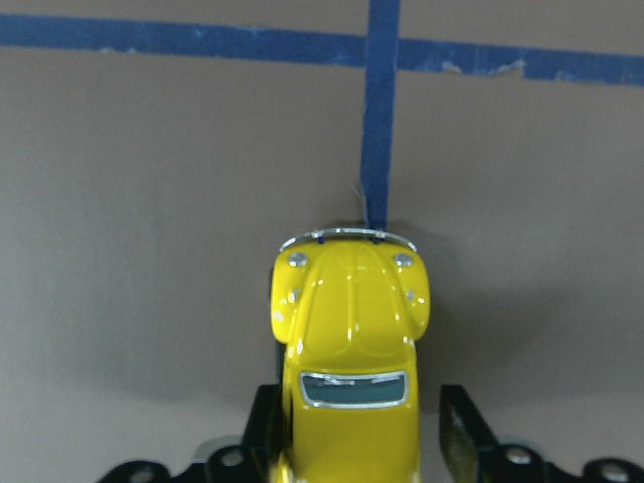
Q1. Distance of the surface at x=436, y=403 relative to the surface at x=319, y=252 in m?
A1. Around 0.073 m.

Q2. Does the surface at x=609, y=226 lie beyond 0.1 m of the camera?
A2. Yep.

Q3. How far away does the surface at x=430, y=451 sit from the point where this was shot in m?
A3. Around 0.168 m.

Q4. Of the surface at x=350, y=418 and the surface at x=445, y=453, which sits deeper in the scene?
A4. The surface at x=445, y=453.

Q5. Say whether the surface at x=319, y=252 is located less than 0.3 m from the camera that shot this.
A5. Yep.

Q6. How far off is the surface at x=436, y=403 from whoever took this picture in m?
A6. Around 0.166 m.

